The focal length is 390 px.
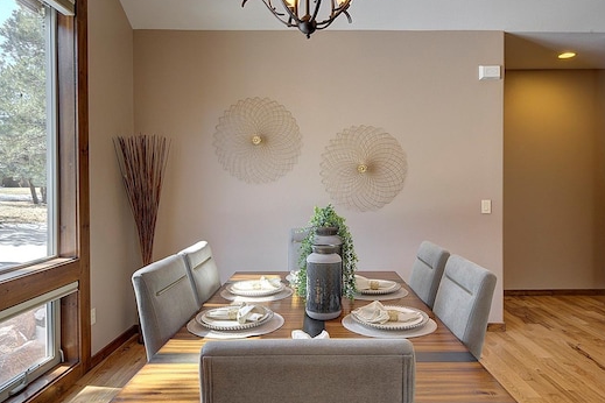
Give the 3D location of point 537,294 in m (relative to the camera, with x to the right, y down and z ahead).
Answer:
(2.61, 1.03, 4.27)

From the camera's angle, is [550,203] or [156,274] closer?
[156,274]

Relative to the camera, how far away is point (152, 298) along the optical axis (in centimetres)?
142

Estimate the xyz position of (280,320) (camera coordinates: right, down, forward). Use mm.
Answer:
(-80, 446, 1485)

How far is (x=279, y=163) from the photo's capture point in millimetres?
3328

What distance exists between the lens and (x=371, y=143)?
329cm

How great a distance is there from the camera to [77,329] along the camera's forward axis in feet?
8.41

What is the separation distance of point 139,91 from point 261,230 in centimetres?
156

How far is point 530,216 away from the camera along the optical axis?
4.25 metres

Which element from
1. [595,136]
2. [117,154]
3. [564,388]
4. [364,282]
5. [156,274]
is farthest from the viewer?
[595,136]

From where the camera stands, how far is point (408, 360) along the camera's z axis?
75 centimetres

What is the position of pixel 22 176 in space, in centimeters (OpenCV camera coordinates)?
(-155, -14, 225)

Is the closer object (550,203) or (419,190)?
(419,190)

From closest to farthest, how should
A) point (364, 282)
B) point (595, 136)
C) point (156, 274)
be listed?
point (156, 274)
point (364, 282)
point (595, 136)

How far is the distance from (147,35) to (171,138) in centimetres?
88

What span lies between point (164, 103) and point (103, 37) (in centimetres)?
65

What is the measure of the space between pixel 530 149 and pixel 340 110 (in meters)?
2.37

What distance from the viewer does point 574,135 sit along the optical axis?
4159 millimetres

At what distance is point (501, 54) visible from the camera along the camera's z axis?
10.5ft

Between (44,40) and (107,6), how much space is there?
696 millimetres

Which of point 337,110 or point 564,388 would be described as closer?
point 564,388

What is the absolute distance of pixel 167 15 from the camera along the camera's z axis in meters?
3.21

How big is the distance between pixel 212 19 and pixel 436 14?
1819 millimetres
